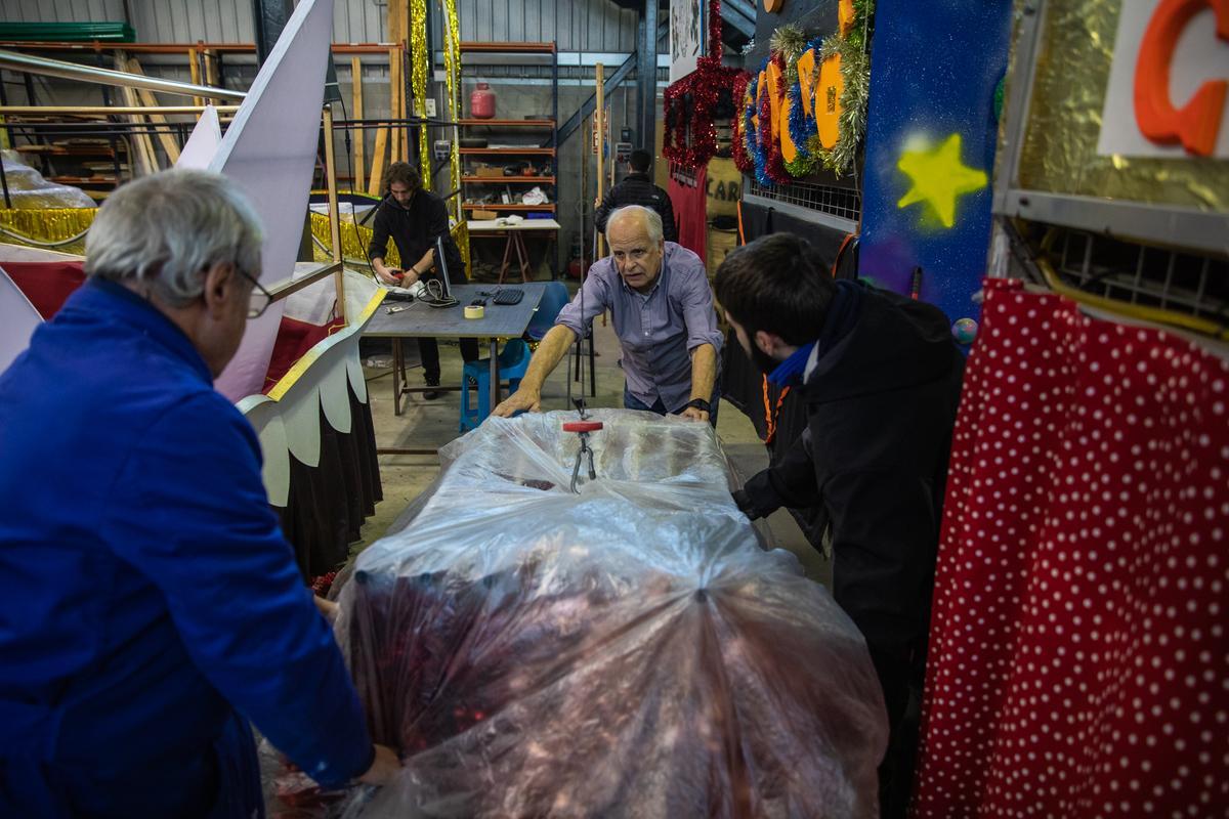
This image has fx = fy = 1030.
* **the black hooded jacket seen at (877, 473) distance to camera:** 1.76 m
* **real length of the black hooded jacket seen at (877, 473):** 0.75 m
